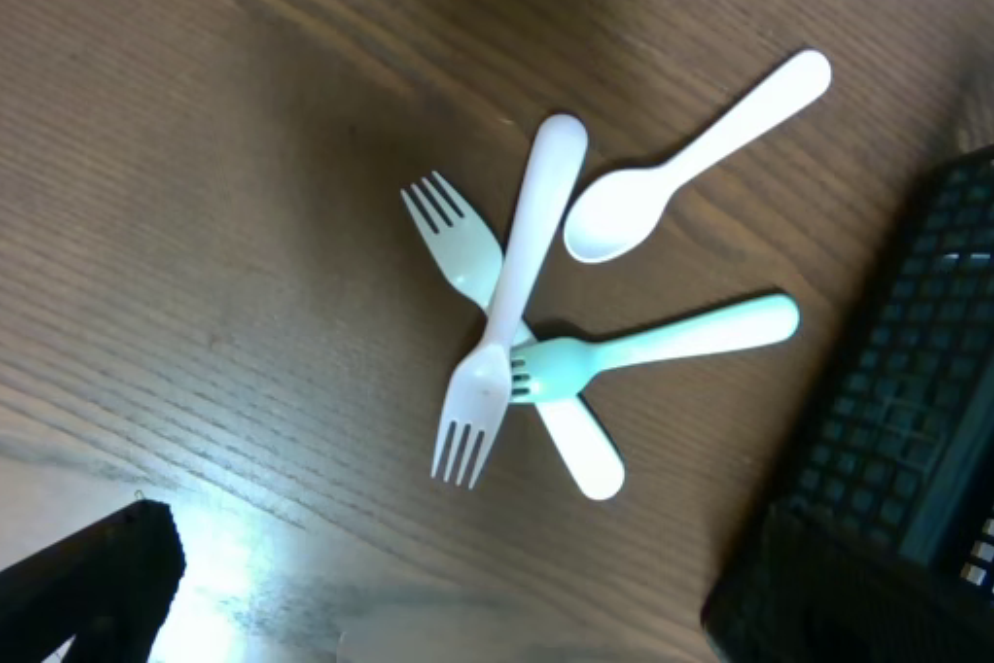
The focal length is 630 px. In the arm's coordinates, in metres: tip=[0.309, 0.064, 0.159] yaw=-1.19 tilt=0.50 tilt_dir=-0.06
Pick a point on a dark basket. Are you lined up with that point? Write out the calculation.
Dark basket: at (930, 467)
Spot straight below the gripper: (367, 390)
Offset right in the picture ≈ 0.195 m
Offset up in the picture ≈ -0.022 m
Picture right, in the arm's axes = (cos(yaw), sin(yaw)) = (cos(-1.19), sin(-1.19)) = (0.372, -0.928)
Picture up, in the arm's axes = (-sin(yaw), cos(yaw)) = (0.928, 0.372)
Move = offset right × picture right + offset up × picture up = 0.195 × (0.372, -0.928) + (-0.022) × (0.928, 0.372) = (0.052, -0.189) m
Goal = tip + move = (0.309, 0.064) + (0.052, -0.189) = (0.361, -0.125) m
Length of the move = √(0.052² + (-0.189)²) = 0.196 m
Lined up (within 0.02 m)? 0.196 ≥ 0.02, so no
